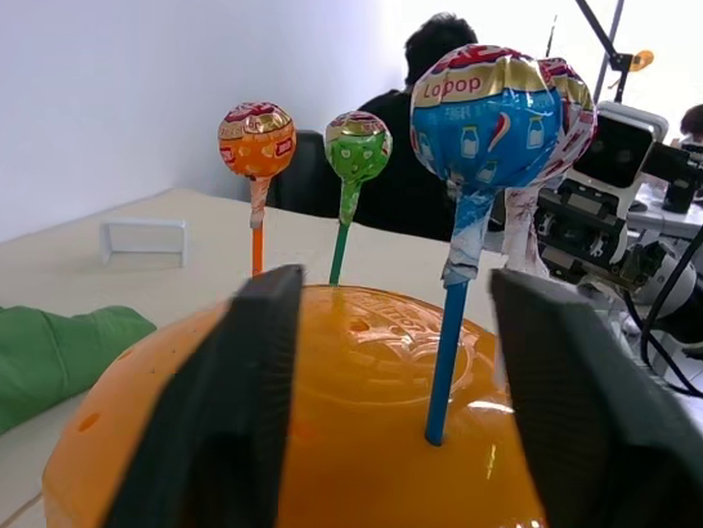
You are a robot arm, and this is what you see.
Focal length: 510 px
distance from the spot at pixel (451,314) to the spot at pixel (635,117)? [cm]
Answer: Straight line: 24.8cm.
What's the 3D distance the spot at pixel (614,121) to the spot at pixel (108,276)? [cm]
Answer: Approximately 54.6cm.
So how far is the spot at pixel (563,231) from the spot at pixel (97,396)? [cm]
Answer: About 29.5cm.
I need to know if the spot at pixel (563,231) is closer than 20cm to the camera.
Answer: No.
